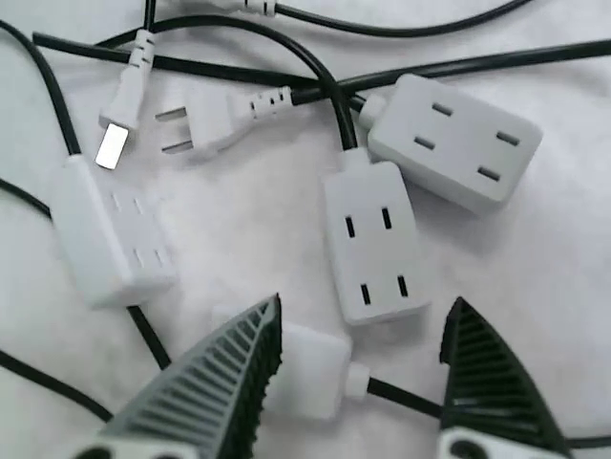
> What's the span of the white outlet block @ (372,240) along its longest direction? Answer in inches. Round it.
2 inches.
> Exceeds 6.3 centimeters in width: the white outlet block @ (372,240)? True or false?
False.
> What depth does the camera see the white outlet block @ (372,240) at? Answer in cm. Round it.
14 centimeters.
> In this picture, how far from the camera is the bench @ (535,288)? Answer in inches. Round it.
5 inches.
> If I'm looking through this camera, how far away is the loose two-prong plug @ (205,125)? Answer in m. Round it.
0.14 meters.
